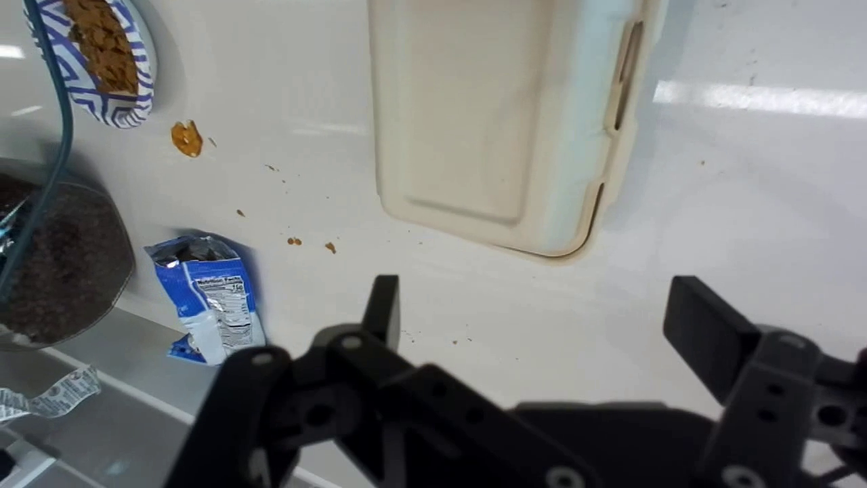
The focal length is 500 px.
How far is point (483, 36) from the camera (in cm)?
24.0
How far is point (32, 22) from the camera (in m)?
0.445
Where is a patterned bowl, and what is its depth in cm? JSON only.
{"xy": [122, 110], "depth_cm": 47.8}
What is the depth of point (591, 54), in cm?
23.6
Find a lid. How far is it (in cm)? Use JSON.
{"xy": [506, 75], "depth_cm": 24.4}
